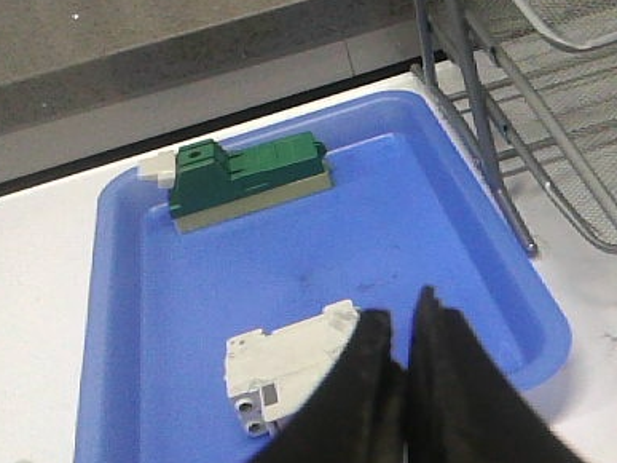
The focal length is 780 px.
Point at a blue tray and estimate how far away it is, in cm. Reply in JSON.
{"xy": [407, 221], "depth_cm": 54.0}
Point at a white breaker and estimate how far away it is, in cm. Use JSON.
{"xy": [273, 369], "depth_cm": 40.9}
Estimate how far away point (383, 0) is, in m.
0.679
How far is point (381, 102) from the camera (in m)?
0.626
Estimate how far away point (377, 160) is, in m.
0.608
